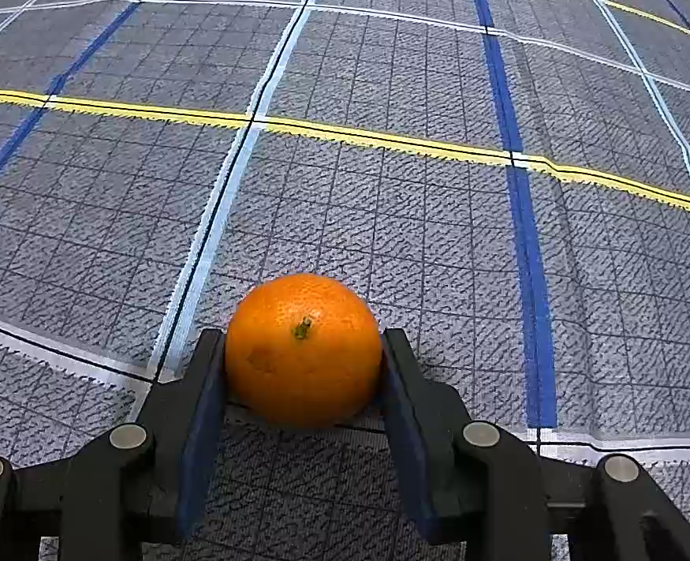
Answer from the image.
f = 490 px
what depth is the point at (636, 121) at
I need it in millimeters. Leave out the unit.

202

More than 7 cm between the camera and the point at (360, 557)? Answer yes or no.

yes

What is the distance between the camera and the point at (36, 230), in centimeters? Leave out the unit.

14.6

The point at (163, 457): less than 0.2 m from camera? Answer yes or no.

yes

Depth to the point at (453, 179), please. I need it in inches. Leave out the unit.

6.7

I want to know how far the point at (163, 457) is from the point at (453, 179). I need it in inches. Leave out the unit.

5.3

